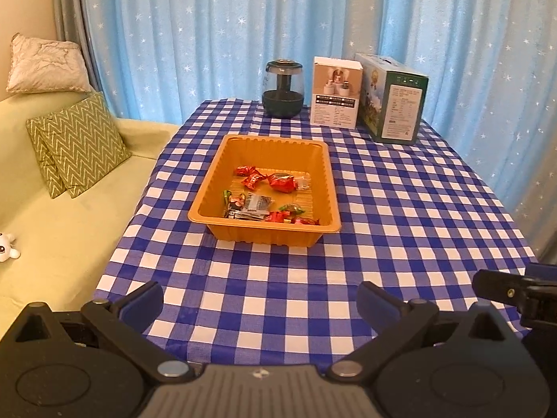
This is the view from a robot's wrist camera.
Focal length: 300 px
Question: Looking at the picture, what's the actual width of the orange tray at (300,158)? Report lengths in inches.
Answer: About 8.4 in, judging by the image.

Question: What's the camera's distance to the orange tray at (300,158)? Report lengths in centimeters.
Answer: That's 60.3 cm.

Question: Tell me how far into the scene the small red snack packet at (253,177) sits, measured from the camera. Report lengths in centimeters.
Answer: The camera is 56.4 cm from the small red snack packet at (253,177).

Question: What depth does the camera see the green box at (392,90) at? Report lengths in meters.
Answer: I'd say 0.641 m.

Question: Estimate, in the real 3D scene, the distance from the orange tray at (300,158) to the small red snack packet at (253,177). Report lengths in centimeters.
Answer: Looks like 11.3 cm.

